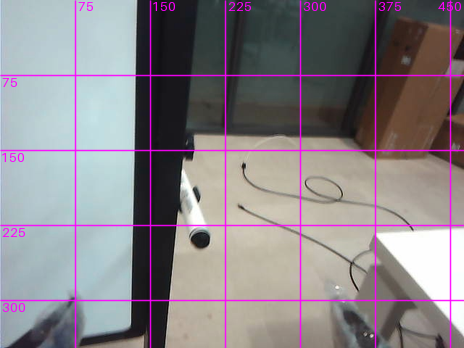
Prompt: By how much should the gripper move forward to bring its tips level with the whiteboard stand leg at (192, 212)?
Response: Roughly 5.8 inches.

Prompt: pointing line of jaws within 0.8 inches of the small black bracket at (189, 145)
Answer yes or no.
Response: No.

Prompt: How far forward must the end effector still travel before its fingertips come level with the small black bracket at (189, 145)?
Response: Roughly 7.0 inches.

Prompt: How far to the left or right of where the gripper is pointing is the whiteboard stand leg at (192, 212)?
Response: 1.2 inches left.

